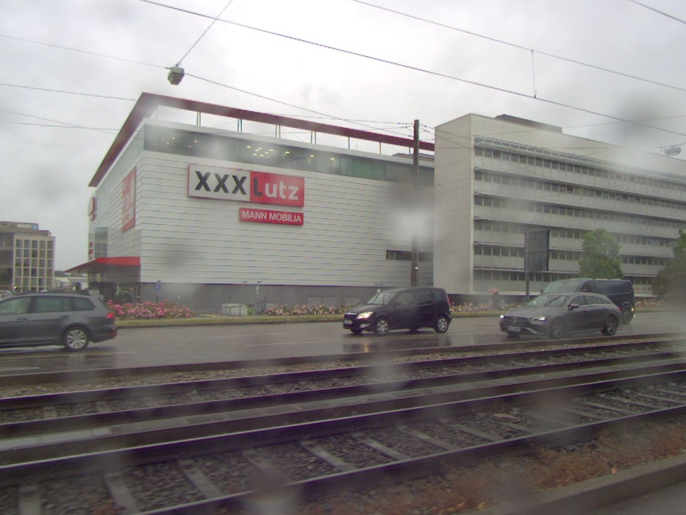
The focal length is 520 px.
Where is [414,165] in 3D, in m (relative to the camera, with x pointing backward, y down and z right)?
(-33.22, -5.47, 4.38)

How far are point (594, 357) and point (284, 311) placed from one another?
22048mm

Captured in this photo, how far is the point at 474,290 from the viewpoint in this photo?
76.5 m

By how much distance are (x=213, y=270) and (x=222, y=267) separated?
1499 millimetres

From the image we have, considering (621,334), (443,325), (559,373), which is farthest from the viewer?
(443,325)

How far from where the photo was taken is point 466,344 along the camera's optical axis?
44.0 ft

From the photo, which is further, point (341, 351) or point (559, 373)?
point (341, 351)

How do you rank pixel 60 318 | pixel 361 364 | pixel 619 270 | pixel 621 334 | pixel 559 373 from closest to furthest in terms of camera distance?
pixel 559 373, pixel 361 364, pixel 60 318, pixel 621 334, pixel 619 270

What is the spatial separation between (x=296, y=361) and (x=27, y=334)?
676cm

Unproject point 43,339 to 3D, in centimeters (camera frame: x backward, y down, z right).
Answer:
(-1218, 192, -731)

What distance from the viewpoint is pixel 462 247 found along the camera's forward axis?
251ft

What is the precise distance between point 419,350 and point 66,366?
8631mm

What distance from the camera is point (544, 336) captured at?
1512 cm

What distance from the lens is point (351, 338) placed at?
1546cm

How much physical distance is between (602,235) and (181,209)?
1995 inches

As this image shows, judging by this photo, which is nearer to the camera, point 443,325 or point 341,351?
point 341,351

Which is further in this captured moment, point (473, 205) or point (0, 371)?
point (473, 205)

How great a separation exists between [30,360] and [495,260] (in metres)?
73.4

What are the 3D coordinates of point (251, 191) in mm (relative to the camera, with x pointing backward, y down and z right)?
(-76181, -9321, -13478)

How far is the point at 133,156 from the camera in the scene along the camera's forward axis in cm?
7250

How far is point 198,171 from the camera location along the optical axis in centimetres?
7241

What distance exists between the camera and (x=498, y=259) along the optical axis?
79101 millimetres

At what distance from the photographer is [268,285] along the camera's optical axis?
7776cm
